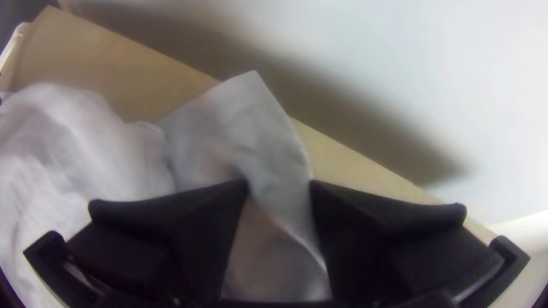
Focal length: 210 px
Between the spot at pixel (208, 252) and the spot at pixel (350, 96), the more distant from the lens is the spot at pixel (350, 96).
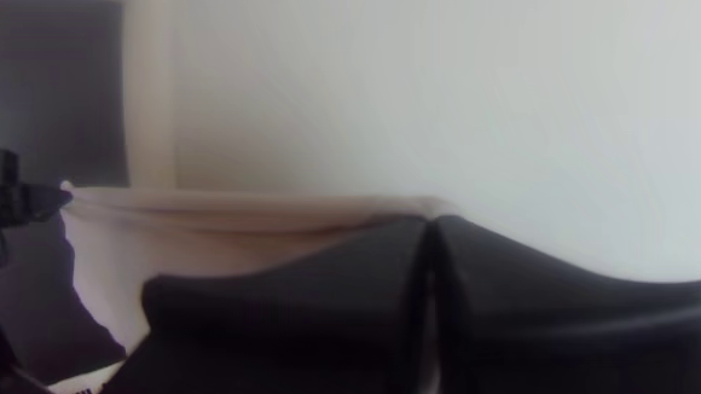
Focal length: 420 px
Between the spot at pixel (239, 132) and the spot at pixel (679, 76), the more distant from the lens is the spot at pixel (239, 132).
